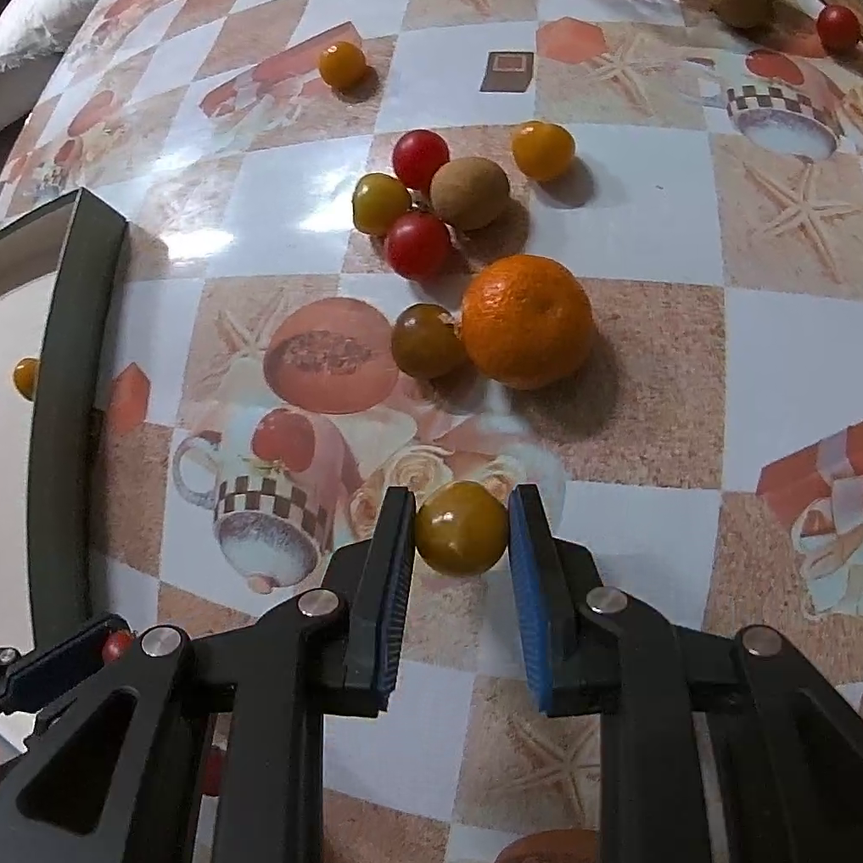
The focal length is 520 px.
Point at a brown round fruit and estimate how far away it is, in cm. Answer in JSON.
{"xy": [426, 346], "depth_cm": 15.3}
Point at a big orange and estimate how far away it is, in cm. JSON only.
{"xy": [524, 311], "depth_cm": 13.4}
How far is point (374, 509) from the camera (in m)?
0.162
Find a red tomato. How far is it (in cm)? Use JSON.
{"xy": [421, 151], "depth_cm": 16.9}
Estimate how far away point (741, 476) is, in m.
0.138
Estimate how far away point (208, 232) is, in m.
0.209
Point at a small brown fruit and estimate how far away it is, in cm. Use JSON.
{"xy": [468, 193], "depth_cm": 15.9}
